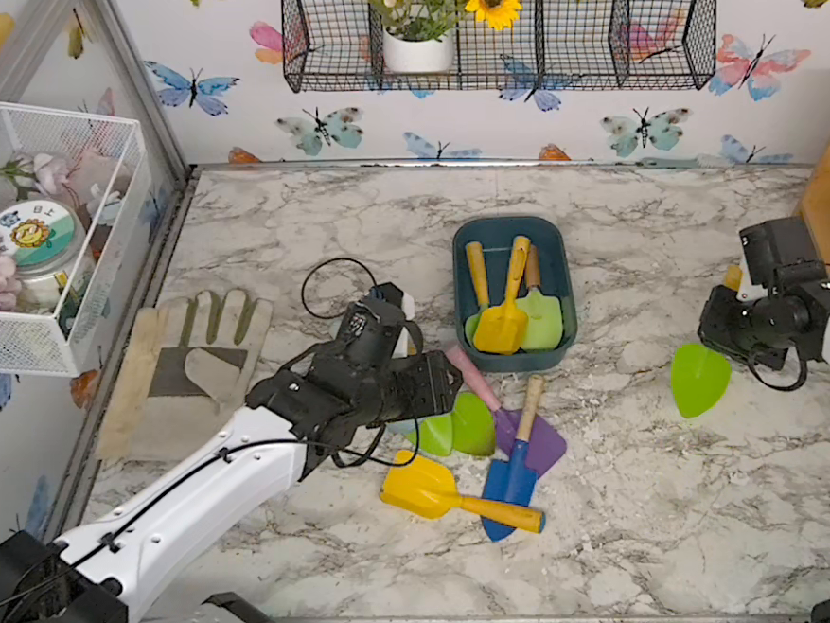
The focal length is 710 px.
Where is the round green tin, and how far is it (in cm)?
(39, 236), 66.7 cm
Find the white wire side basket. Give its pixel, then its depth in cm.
(23, 254), 65.4 cm
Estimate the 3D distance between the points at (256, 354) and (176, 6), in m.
0.51
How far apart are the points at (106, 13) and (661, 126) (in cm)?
86.7
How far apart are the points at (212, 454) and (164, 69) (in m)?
0.78
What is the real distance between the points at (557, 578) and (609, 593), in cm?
6.0
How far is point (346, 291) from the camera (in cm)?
107.2
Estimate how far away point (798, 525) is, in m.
0.86
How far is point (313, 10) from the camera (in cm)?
99.0
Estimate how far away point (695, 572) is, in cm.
82.9
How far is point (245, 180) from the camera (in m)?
1.23
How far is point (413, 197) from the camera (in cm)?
119.7
